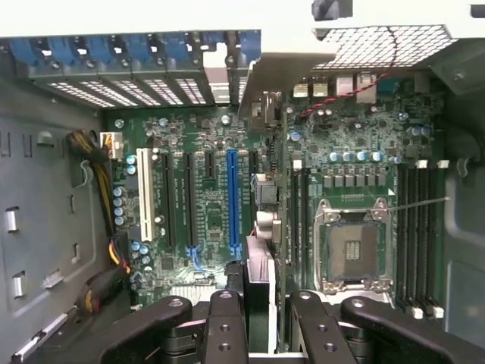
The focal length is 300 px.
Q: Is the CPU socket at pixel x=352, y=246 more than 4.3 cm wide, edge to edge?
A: yes
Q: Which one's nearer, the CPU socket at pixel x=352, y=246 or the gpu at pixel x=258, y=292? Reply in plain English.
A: It's the gpu.
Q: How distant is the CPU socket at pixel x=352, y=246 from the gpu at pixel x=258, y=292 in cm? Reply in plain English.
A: Roughly 20.2 cm.
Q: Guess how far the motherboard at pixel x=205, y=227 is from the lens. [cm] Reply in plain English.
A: I'd estimate 28.9 cm.
